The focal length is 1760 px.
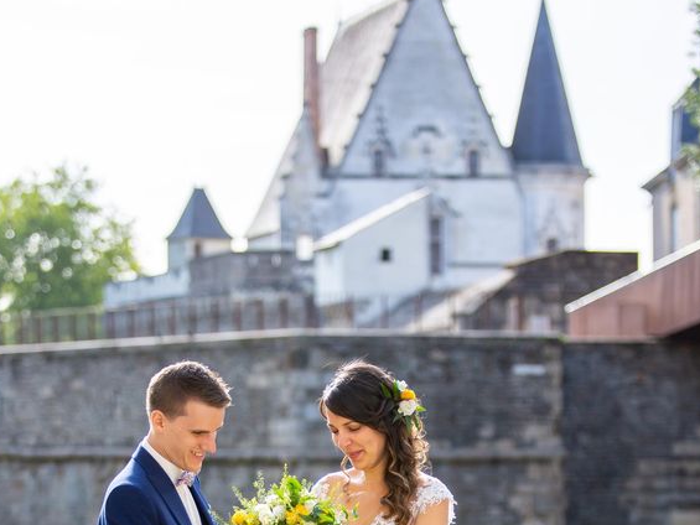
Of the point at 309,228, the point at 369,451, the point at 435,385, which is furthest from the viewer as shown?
the point at 309,228

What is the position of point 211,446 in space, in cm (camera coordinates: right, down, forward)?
(-32, 42, 407)

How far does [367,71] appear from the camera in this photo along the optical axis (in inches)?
1875

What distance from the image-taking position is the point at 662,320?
17364 mm

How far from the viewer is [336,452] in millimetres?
17630

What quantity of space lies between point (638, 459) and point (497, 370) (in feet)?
5.61

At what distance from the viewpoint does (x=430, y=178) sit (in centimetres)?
4657

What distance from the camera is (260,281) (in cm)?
4158

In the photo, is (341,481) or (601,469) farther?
(601,469)

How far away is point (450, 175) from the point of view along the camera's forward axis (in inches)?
1835

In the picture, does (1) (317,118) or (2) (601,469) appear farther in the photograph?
(1) (317,118)

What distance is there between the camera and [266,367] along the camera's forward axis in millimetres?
18061

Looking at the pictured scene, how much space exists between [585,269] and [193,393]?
22.4 meters

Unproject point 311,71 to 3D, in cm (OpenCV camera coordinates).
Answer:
(-106, -531, 4885)

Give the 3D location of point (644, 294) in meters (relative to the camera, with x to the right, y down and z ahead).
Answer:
(2.93, 0.31, 17.53)

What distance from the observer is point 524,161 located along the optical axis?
4783cm

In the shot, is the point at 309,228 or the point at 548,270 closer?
the point at 548,270

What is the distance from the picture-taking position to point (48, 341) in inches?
1051

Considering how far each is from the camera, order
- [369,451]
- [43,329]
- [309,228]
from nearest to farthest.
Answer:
[369,451] < [43,329] < [309,228]

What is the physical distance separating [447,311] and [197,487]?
23.4 m

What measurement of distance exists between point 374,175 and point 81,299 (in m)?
11.0

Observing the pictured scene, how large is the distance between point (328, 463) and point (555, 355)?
2.54 m

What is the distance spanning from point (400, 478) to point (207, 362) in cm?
1411
